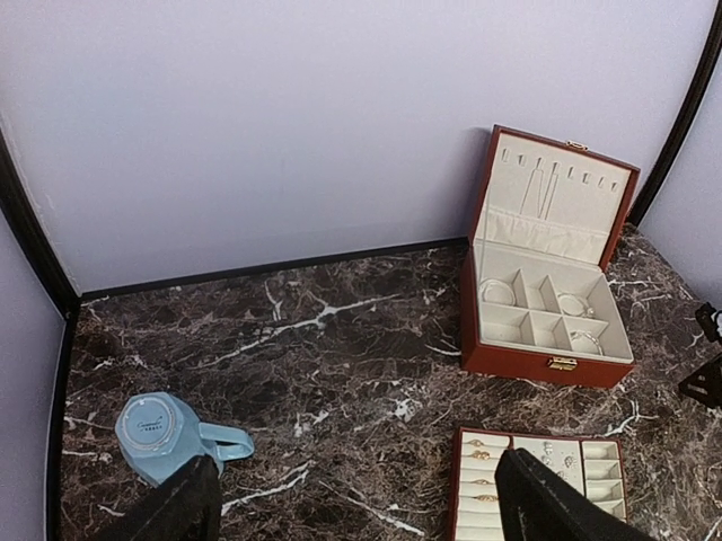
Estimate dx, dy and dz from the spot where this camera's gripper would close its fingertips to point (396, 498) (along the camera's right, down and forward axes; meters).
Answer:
(0.042, 0.171, 0.244)

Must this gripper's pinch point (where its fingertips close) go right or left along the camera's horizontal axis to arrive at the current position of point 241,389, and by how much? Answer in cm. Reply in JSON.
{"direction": "left", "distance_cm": 12.5}

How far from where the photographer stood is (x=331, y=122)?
442 millimetres

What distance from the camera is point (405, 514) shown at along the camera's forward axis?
325mm

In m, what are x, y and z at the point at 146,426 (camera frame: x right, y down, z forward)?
(-0.163, 0.123, 0.261)

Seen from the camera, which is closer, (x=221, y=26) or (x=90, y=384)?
(x=221, y=26)

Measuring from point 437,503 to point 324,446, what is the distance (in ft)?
0.427

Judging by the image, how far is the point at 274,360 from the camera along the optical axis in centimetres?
44.1

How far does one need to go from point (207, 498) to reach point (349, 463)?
31.2cm

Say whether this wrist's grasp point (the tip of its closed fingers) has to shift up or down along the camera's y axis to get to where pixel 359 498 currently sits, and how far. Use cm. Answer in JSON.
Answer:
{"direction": "down", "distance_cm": 16.8}

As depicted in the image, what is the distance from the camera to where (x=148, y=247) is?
0.488 m

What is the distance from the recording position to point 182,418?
10.69 inches

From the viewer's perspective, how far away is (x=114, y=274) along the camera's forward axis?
1.642ft

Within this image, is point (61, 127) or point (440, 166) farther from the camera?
point (440, 166)

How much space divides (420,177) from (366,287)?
0.578ft

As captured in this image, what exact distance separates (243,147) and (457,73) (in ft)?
0.923

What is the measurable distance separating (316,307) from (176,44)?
36.0 centimetres

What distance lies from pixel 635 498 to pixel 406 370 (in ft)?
1.121

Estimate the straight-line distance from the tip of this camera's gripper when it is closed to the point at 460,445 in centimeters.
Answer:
31.3

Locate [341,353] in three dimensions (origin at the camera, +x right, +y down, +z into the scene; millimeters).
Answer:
(-12, 97, 456)

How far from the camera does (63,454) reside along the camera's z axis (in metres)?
0.315

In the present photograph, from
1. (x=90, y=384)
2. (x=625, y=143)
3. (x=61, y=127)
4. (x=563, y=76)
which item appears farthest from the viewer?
(x=625, y=143)

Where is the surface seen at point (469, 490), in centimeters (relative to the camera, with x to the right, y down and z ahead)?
(11.5, 21.4, 32.4)

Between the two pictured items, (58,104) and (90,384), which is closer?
(58,104)

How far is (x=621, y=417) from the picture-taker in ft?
1.320

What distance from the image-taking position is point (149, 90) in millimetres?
347

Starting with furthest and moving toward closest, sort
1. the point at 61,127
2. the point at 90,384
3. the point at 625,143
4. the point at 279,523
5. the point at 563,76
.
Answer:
1. the point at 625,143
2. the point at 563,76
3. the point at 90,384
4. the point at 61,127
5. the point at 279,523
